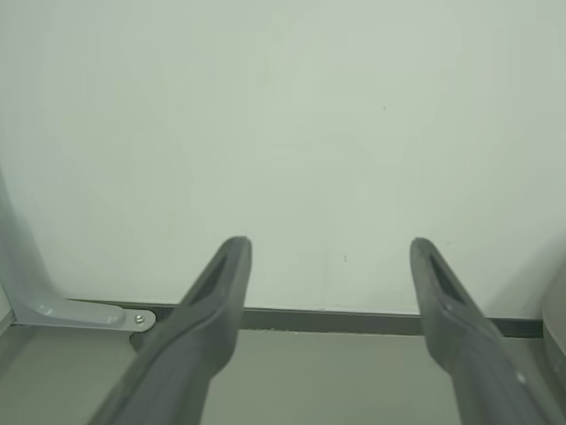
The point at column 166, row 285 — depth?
67.7 centimeters

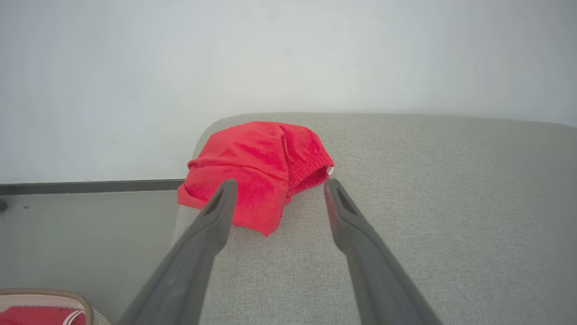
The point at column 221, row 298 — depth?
21.4 centimeters

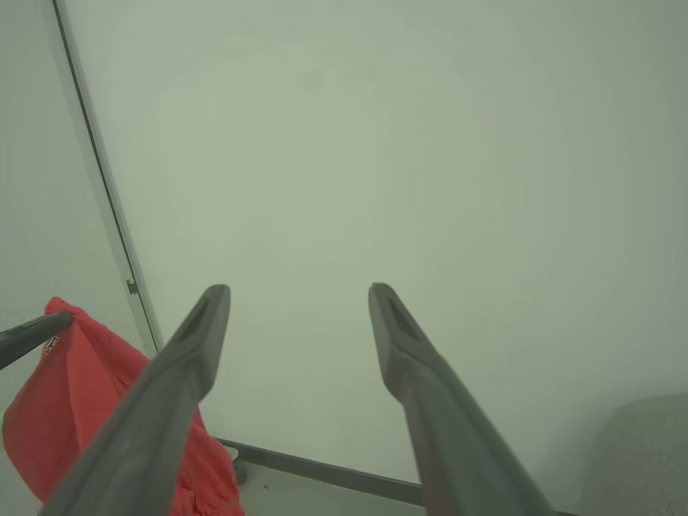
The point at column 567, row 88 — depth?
41.8 centimeters

